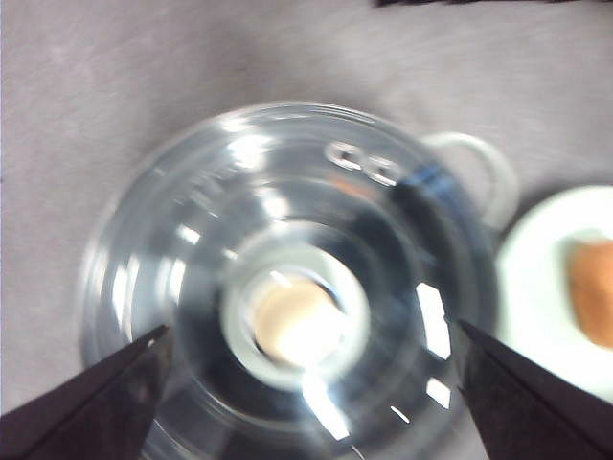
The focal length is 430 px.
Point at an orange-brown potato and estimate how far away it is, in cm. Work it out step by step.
Position in the image: (594, 288)
Endpoints: (589, 241), (589, 339)
Span in the image = 339 − 241 = 98 px
Real span ≈ 8.4 cm
Depth = focal length × real span / span in the image = 430 × 8.4 / 98 = 36.9 cm
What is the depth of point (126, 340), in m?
0.263
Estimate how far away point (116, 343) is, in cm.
25.8
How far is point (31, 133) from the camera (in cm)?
39.9
